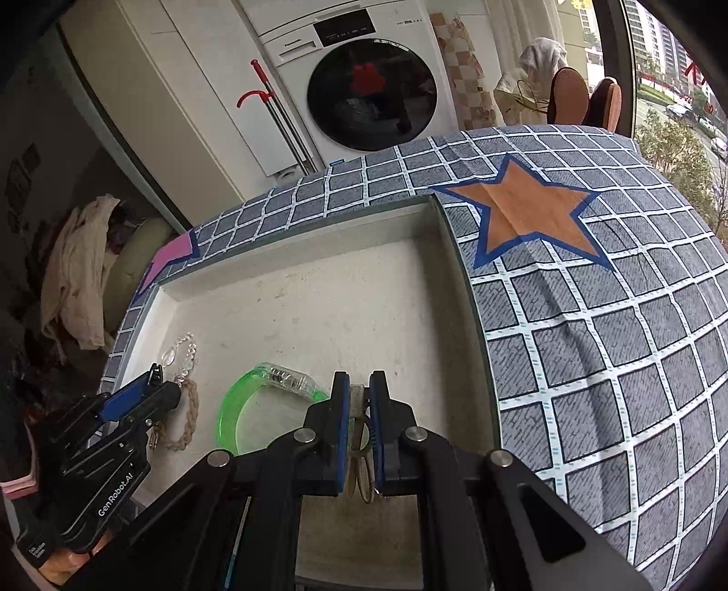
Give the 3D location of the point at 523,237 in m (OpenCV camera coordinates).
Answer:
(0.116, -0.051, 0.166)

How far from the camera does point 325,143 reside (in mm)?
1001

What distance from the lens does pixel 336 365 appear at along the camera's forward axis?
0.529 feet

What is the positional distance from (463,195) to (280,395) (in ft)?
0.683

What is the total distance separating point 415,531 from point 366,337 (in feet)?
0.366

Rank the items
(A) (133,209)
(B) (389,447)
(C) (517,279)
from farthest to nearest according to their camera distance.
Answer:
(A) (133,209), (C) (517,279), (B) (389,447)

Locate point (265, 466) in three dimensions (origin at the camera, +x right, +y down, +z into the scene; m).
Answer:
(-0.023, 0.040, 0.061)

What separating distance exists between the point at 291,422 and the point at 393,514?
0.076m

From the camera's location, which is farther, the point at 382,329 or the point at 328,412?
the point at 382,329

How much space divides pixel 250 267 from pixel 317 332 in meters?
0.098

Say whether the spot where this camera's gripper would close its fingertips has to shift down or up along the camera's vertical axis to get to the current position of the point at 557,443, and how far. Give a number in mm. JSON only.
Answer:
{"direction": "down", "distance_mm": 26}

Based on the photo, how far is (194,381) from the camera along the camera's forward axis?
7.36 inches

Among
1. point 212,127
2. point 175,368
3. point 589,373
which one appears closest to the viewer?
point 589,373

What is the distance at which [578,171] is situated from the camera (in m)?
0.185

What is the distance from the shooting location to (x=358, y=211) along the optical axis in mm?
186

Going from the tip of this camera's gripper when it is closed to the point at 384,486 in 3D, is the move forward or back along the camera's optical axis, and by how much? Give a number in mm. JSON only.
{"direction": "back", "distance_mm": 69}

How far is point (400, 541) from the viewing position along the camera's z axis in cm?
9.5

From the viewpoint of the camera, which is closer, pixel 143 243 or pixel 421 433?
pixel 421 433

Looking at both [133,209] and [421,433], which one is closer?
[421,433]

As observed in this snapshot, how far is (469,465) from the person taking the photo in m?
0.063

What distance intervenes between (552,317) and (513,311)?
0.96 inches

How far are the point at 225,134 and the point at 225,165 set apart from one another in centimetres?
18.4

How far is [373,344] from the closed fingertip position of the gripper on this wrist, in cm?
3.7

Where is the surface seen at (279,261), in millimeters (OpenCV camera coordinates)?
(-63, -40, 223)

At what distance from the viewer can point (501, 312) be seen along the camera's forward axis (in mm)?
145

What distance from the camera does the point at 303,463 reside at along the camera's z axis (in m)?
0.067

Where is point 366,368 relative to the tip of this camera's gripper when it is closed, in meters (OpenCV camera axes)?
(0.004, -0.004, 0.025)
